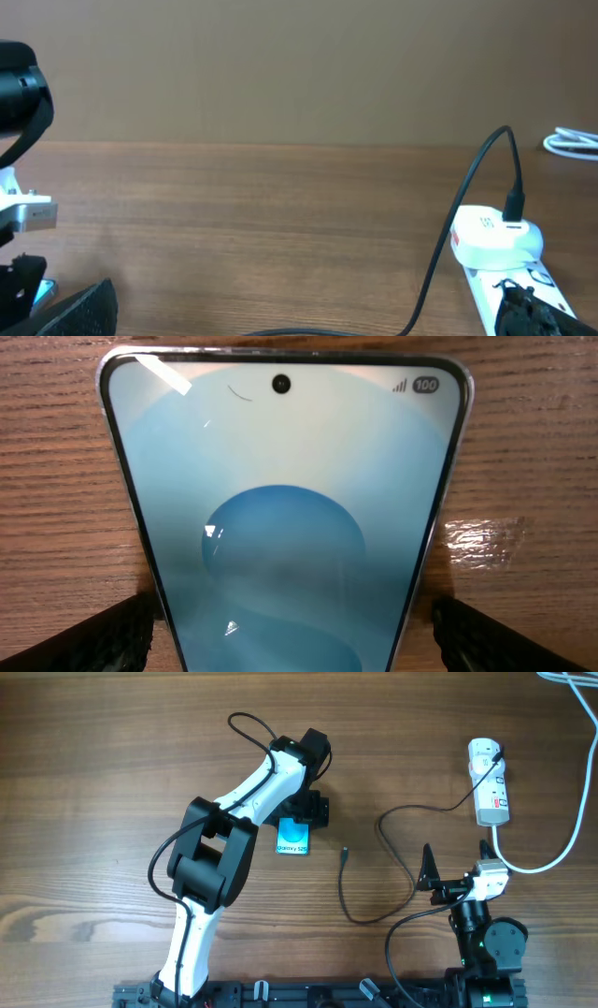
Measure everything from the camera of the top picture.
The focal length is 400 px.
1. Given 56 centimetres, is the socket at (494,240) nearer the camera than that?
Yes.
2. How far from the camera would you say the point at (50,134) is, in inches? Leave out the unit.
26.9
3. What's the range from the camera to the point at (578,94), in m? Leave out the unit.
0.570
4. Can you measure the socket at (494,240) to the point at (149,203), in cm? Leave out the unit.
38.7
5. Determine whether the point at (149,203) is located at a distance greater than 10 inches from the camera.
Yes.
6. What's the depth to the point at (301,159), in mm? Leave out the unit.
592
